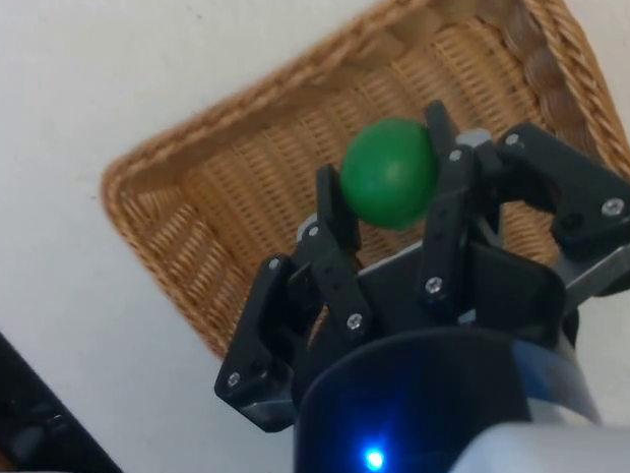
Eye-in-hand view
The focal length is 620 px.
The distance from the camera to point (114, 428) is 0.62 m.
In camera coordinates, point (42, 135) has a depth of 0.46 m.
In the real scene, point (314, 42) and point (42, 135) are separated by 0.22 m, point to point.
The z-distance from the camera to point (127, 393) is 0.59 m.
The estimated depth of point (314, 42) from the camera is 0.39 m.
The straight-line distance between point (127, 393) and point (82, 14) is 0.35 m.
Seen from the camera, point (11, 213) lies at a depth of 0.51 m.
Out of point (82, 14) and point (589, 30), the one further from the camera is point (82, 14).
